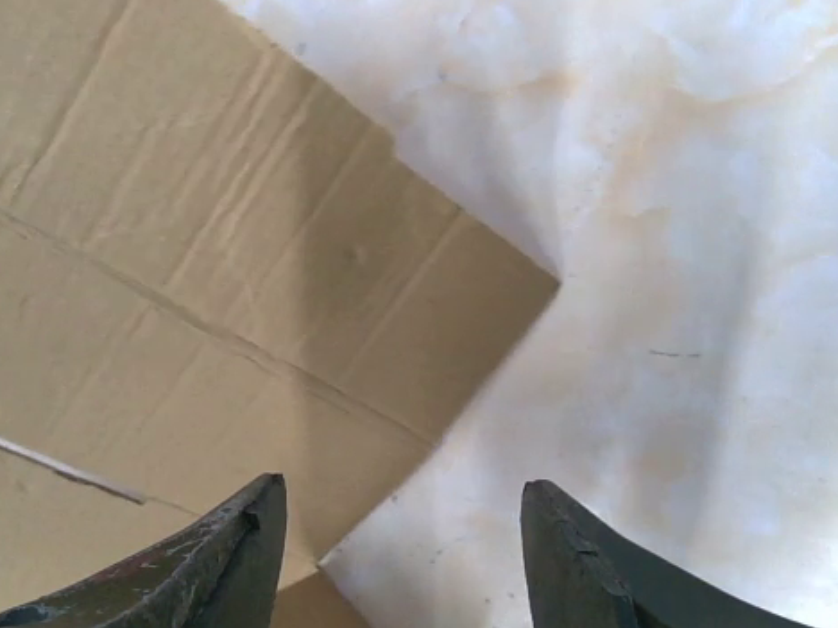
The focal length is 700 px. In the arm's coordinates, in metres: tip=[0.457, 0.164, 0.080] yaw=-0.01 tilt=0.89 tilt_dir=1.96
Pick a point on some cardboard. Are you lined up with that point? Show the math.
Cardboard: at (136, 254)
Going straight down, the gripper lands at: (489, 461)
Offset right in the picture ≈ -0.059 m
Offset up in the picture ≈ 0.052 m
Picture right, in the arm's axes = (cos(yaw), sin(yaw)) = (cos(-0.01), sin(-0.01)) = (1.000, -0.010)
Picture up, in the arm's axes = (-sin(yaw), cos(yaw)) = (0.010, 1.000)
Move = offset right × picture right + offset up × picture up = -0.059 × (1.000, -0.010) + 0.052 × (0.010, 1.000) = (-0.058, 0.053) m
Goal = tip + move = (0.457, 0.164) + (-0.058, 0.053) = (0.399, 0.217) m
Distance to move = √((-0.058)² + 0.053²) = 0.079 m
Lined up (within 0.02 m)? 0.079 ≥ 0.02, so no
